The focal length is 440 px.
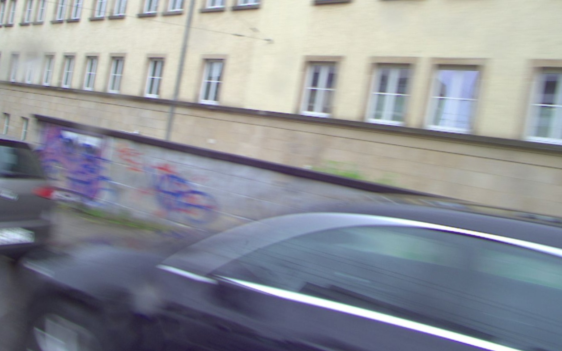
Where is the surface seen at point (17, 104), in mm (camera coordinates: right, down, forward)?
(-17059, -4380, 26976)

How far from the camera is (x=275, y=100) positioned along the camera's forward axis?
1574 centimetres

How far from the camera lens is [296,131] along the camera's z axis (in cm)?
1511

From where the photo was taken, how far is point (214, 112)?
17243 millimetres

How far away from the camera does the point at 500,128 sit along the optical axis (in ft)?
38.8

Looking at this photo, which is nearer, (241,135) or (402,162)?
(402,162)

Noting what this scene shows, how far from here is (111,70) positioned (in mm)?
21697

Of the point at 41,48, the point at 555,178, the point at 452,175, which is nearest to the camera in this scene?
the point at 555,178

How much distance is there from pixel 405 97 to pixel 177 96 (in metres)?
9.61

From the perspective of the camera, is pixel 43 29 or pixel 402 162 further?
pixel 43 29

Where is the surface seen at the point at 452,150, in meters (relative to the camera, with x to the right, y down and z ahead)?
(4.58, -0.68, 12.35)

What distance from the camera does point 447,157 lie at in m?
12.4

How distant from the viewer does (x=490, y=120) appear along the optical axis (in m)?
11.9

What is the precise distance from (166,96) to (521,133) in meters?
13.6

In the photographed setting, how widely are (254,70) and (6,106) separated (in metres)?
20.8

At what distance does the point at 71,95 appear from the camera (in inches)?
918

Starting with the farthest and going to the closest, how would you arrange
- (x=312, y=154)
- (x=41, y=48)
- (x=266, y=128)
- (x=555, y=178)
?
1. (x=41, y=48)
2. (x=266, y=128)
3. (x=312, y=154)
4. (x=555, y=178)

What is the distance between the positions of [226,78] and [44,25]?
16204 millimetres

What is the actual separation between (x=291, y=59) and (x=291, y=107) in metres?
1.67

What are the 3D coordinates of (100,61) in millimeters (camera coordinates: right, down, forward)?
(-9477, -5736, 22091)

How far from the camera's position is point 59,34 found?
24695 mm

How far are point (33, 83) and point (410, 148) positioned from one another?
77.5 ft

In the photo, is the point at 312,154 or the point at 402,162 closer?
the point at 402,162
